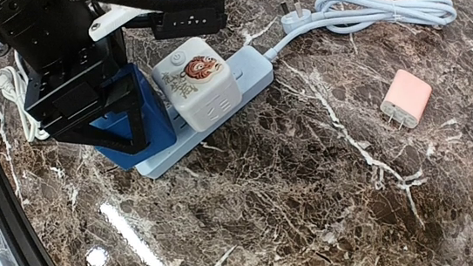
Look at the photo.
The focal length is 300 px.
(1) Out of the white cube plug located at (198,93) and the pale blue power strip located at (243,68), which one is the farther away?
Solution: the pale blue power strip
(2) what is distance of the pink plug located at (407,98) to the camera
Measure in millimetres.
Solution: about 236mm
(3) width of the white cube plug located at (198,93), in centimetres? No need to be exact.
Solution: about 6cm
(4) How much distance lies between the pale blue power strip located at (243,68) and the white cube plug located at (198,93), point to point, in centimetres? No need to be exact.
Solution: about 9cm
